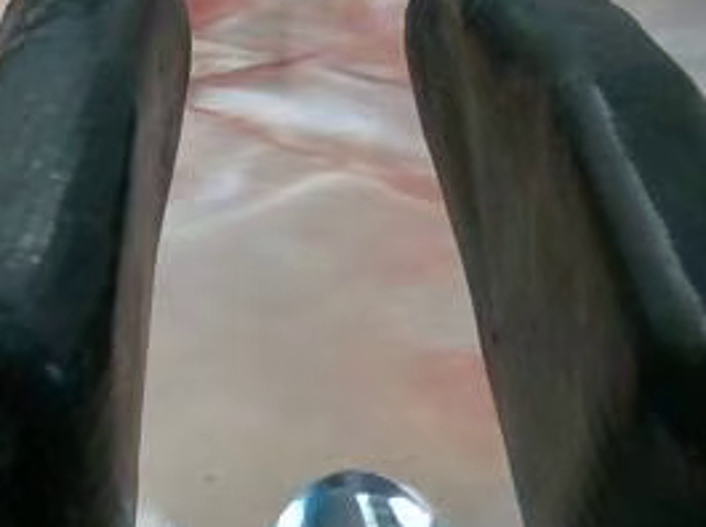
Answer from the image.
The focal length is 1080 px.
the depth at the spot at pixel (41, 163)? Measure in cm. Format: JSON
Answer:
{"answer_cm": 6.3}
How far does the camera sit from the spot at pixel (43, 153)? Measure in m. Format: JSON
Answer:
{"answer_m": 0.063}
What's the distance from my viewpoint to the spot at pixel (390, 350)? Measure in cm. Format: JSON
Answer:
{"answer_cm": 26.7}
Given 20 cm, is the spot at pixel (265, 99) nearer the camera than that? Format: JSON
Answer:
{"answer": false}
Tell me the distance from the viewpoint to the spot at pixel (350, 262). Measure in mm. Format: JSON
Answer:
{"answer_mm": 292}
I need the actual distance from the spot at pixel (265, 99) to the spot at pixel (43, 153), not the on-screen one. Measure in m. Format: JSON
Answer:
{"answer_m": 0.297}
